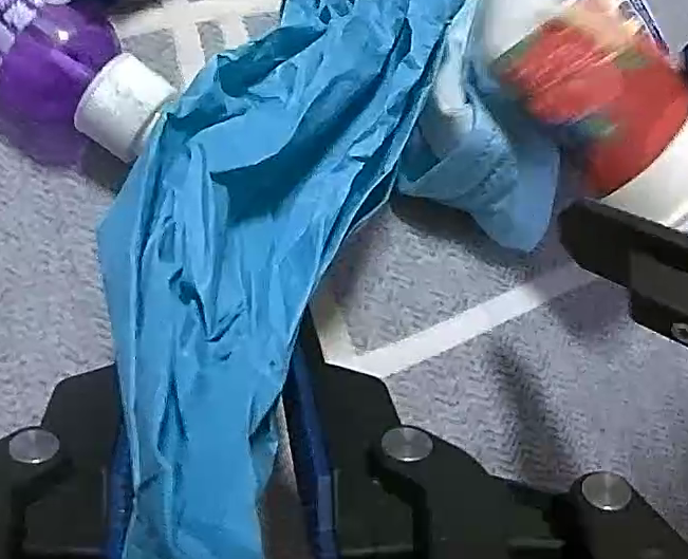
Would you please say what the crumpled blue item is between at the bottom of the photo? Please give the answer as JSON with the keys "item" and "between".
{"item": "crumpled blue item", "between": "the black gripper's jaws"}
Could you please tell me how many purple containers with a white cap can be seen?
Just one
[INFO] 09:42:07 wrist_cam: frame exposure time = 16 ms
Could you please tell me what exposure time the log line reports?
16 ms
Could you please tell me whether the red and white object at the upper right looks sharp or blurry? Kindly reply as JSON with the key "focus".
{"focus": "blurry"}
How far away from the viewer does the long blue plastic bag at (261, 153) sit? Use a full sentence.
The range from the camera to the long blue plastic bag at (261, 153) is 4.2 inches.
